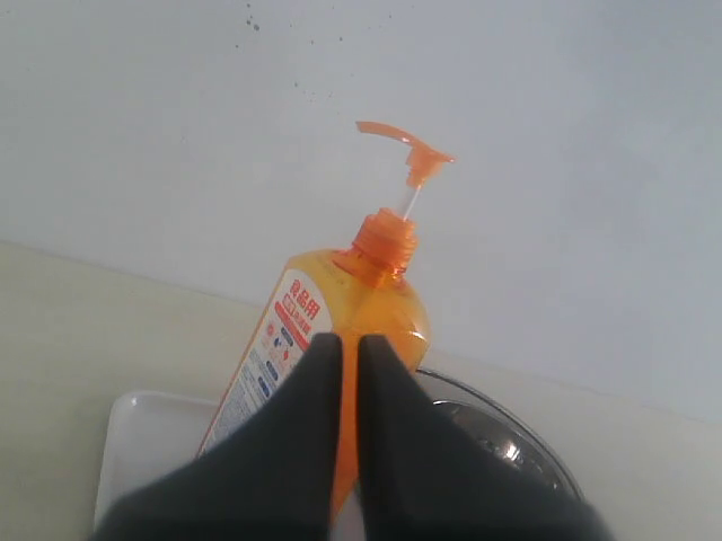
- is the surface at [411, 273] more distant from the lens than the surface at [27, 296]
Format: JSON
- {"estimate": true}
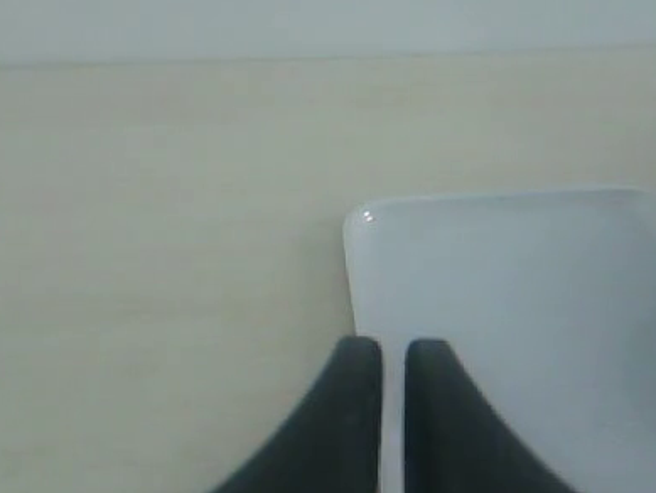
- is the surface at [530, 333] more distant from the lens than the surface at [650, 59]
Format: JSON
- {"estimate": false}
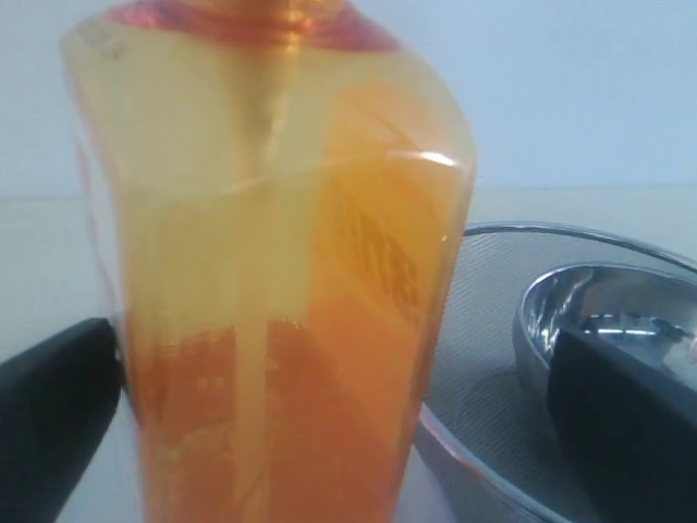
- is the surface at [595, 462] more distant from the lens than the surface at [530, 367]
Format: JSON
- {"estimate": false}
